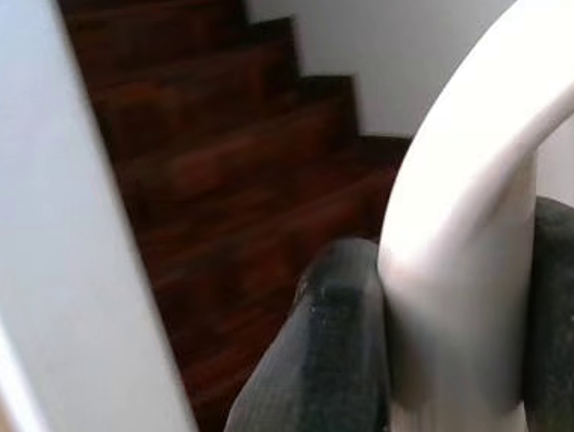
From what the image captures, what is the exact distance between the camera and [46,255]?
0.607 metres

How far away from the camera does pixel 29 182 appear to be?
58.8 cm

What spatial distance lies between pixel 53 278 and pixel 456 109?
601 mm

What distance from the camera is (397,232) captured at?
75 mm

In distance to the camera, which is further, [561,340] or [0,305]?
[0,305]

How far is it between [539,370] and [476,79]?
33 mm

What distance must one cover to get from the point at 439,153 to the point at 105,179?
590 millimetres

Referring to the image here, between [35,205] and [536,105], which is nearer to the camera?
[536,105]

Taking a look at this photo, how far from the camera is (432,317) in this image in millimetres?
74

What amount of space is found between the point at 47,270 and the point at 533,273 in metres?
0.600

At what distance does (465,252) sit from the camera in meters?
0.068

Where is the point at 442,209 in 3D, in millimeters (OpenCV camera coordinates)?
(18, -1, 68)

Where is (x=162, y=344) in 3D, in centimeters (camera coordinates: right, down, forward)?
(-13.7, 14.5, 69.7)

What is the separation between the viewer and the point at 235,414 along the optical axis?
6.5cm

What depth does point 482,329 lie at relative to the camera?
73mm

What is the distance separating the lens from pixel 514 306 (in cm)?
7.2

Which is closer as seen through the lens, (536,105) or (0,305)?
(536,105)

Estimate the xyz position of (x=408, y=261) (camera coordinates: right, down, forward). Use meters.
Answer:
(0.015, 0.005, 0.073)

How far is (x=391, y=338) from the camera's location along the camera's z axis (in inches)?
3.15

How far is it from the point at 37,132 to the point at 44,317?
17.7 centimetres
